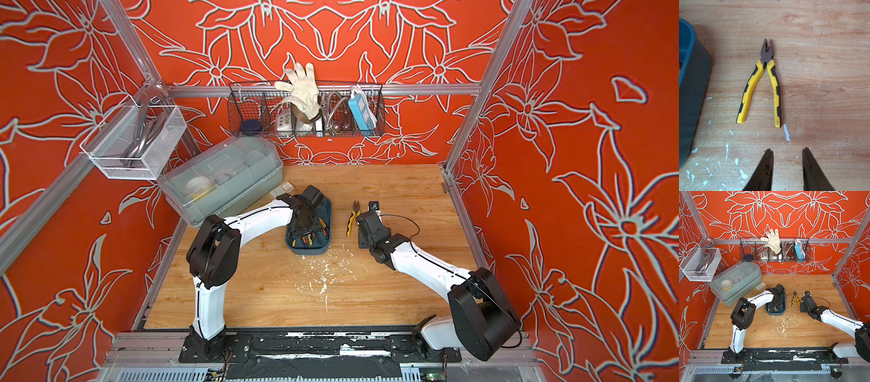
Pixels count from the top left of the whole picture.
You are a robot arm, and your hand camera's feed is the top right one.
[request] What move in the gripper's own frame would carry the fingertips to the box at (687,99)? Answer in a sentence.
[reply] Reaching the box at (687,99) means the fingers travel 151 mm left, 9 mm up and 76 mm forward.
